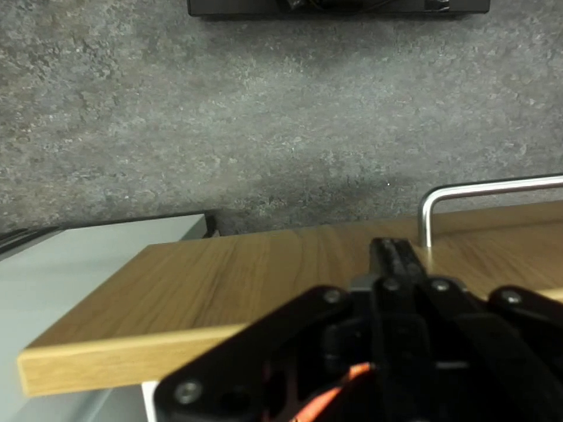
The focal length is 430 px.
How far into the scene is the surface at <253, 128>, counting from the camera? Roughly is fine.
=> Maybe 98 cm.
What distance is the surface at <531, 169> from the camera at? Roughly is fine.
=> Somewhere near 96 cm.
Tell me how far into the scene the surface at <231, 390> sits, measured from the camera. Roughly is fine.
=> About 9 cm.
